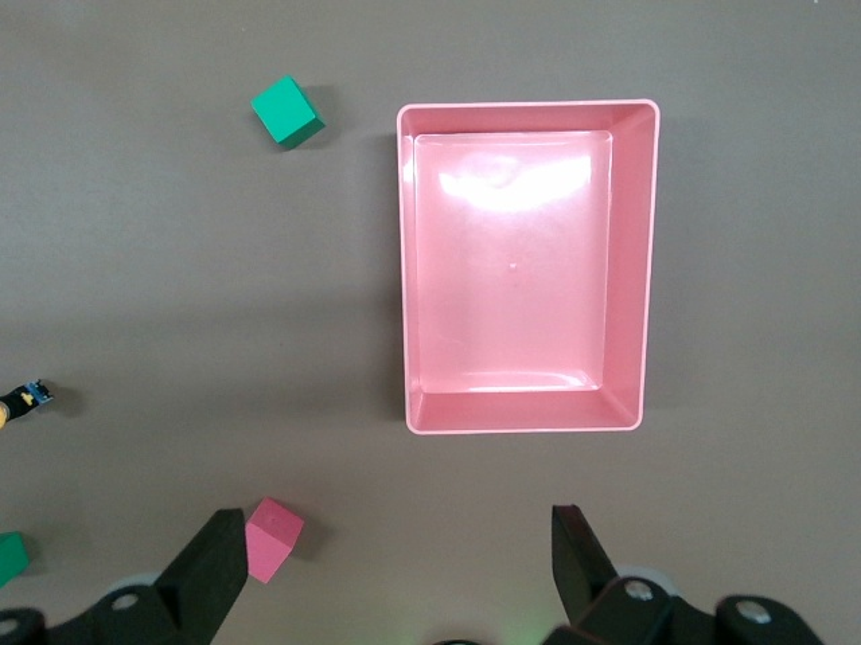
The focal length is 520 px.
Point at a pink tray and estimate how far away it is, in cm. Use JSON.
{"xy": [528, 198], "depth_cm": 58.0}
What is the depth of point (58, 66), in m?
0.557
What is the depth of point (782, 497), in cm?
65.0
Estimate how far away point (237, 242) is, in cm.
59.5
